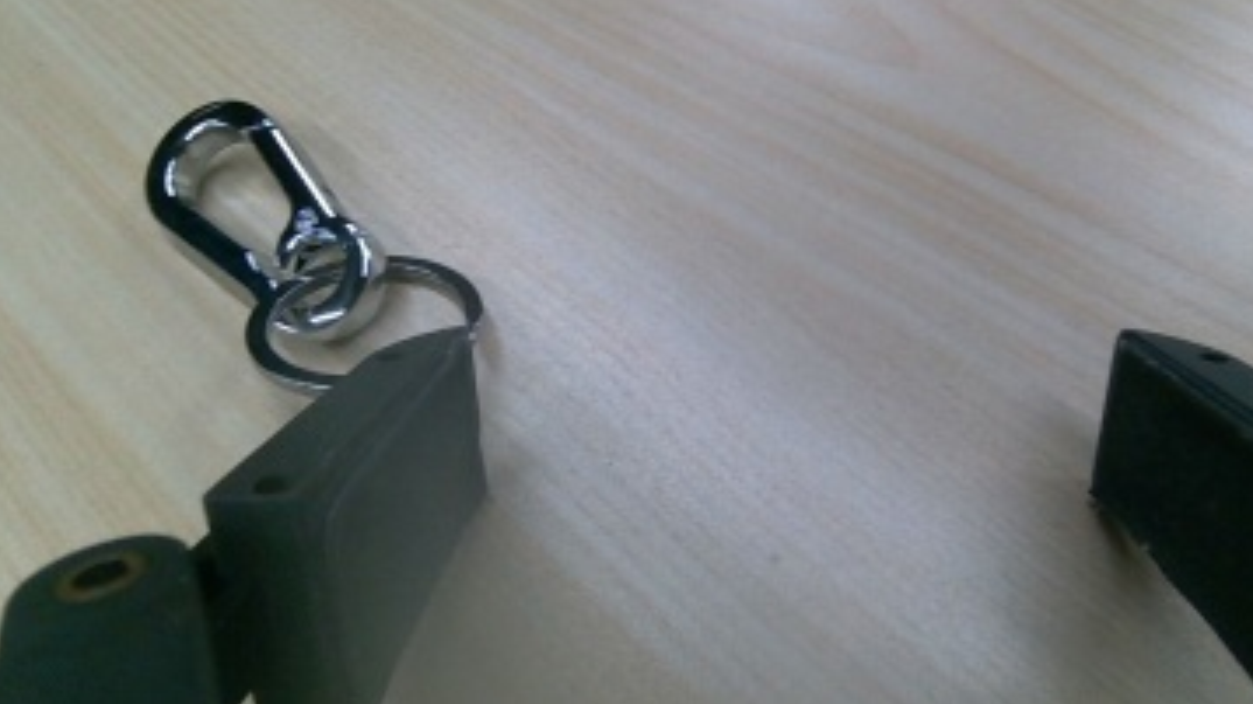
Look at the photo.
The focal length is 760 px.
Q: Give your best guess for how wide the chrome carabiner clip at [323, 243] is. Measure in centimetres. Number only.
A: 2.0
